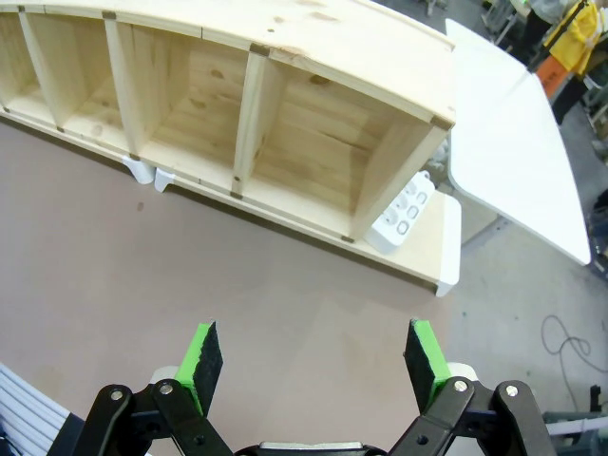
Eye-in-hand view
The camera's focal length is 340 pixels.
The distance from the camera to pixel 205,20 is 29.1 cm.
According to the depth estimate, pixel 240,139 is 42.0 cm from the camera.
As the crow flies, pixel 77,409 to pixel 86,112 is 50.9 cm.
